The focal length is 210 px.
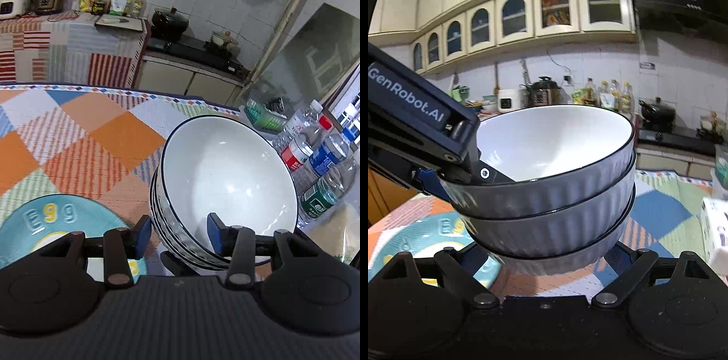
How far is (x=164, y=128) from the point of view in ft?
1.526

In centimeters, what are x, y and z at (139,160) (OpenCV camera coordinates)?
(-7.7, -3.7, 38.5)

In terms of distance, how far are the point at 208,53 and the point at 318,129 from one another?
106.7 cm

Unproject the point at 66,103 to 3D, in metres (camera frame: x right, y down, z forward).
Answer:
(-0.266, -0.175, 0.407)

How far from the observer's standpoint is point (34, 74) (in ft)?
3.002

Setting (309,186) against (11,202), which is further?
(309,186)

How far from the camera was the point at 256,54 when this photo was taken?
4.003 ft

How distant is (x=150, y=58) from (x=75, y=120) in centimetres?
90.3

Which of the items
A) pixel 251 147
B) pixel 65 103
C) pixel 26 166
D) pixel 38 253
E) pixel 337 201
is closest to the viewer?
pixel 38 253

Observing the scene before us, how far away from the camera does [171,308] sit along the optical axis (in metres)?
0.050

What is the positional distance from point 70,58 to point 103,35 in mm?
242

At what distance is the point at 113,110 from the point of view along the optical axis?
0.445 metres

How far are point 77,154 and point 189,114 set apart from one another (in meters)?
0.311

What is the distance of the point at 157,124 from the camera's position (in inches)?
18.30

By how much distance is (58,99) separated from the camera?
40.4 cm

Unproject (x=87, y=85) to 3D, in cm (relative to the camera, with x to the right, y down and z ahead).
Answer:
(-24.8, -25.0, 47.1)

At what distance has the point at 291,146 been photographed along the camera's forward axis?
1.392ft

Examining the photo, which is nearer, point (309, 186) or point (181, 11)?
point (309, 186)

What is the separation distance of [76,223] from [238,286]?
0.246 metres

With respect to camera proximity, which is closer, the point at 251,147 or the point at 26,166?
the point at 251,147

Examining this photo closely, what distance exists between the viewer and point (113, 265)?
6.9cm

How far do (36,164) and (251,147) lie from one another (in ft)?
1.111

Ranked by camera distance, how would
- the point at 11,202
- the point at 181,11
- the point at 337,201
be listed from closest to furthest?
the point at 11,202, the point at 337,201, the point at 181,11
